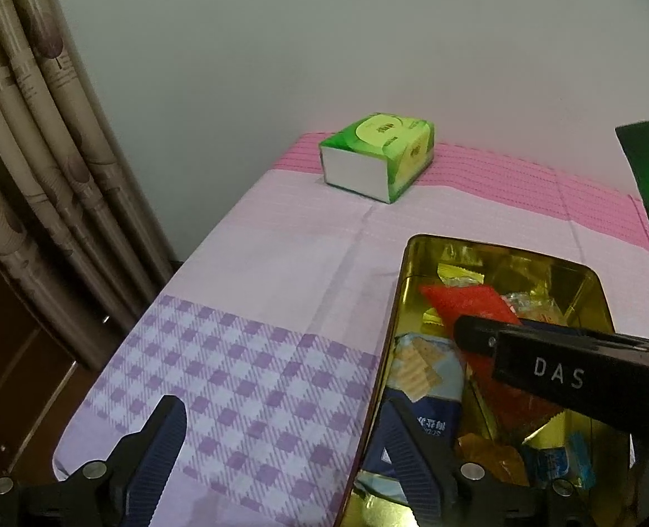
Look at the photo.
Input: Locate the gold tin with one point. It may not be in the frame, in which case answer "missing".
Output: (x=403, y=291)
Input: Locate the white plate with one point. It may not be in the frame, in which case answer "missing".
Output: missing
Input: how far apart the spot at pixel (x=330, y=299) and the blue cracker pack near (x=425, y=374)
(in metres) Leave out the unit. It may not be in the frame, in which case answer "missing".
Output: 0.108
